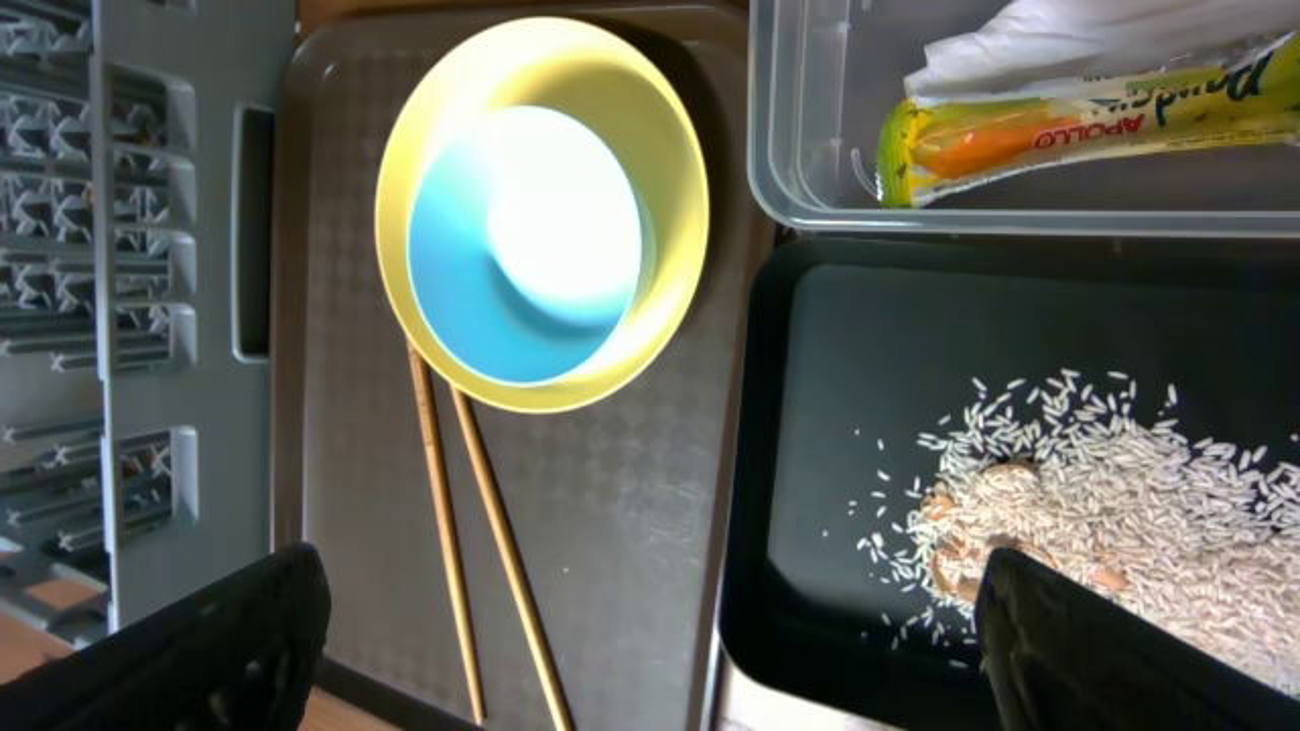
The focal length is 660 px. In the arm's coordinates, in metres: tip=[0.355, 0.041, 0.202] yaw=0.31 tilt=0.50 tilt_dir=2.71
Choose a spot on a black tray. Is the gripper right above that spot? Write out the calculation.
Black tray: at (886, 317)
Where the gripper would land: (828, 398)
Error right in the image ≈ 0.023 m
Error up in the image ≈ 0.036 m
Image right, in the arm's axes = (cos(yaw), sin(yaw)) = (cos(0.31), sin(0.31)) = (0.952, 0.305)
Image up, in the arm's axes = (-sin(yaw), cos(yaw)) = (-0.305, 0.952)
Move = error right × image right + error up × image up = 0.023 × (0.952, 0.305) + 0.036 × (-0.305, 0.952) = (0.011, 0.041) m
New position = tip + move = (0.355, 0.041) + (0.011, 0.041) = (0.366, 0.082) m
Distance to move = √(0.011² + 0.041²) = 0.042 m
Lined up (within 0.02 m)? 0.042 ≥ 0.02, so no
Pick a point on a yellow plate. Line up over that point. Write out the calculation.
Yellow plate: at (557, 63)
Where the gripper would land: (828, 398)
Error right in the image ≈ -0.128 m
Error up in the image ≈ 0.154 m
Image right, in the arm's axes = (cos(yaw), sin(yaw)) = (cos(0.31), sin(0.31)) = (0.952, 0.305)
Image up, in the arm's axes = (-sin(yaw), cos(yaw)) = (-0.305, 0.952)
Move = error right × image right + error up × image up = -0.128 × (0.952, 0.305) + 0.154 × (-0.305, 0.952) = (-0.169, 0.108) m
New position = tip + move = (0.355, 0.041) + (-0.169, 0.108) = (0.186, 0.149) m
Distance to move = √((-0.169)² + 0.108²) = 0.201 m
Lined up to begin with (within 0.02 m)? 0.201 ≥ 0.02, so no
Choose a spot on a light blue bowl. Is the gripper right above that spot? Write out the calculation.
Light blue bowl: at (525, 216)
Where the gripper would land: (828, 398)
Error right in the image ≈ -0.152 m
Error up in the image ≈ 0.085 m
Image right, in the arm's axes = (cos(yaw), sin(yaw)) = (cos(0.31), sin(0.31)) = (0.952, 0.305)
Image up, in the arm's axes = (-sin(yaw), cos(yaw)) = (-0.305, 0.952)
Move = error right × image right + error up × image up = -0.152 × (0.952, 0.305) + 0.085 × (-0.305, 0.952) = (-0.171, 0.035) m
New position = tip + move = (0.355, 0.041) + (-0.171, 0.035) = (0.184, 0.076) m
Distance to move = √((-0.171)² + 0.035²) = 0.175 m
Lined up (within 0.02 m)? 0.175 ≥ 0.02, so no
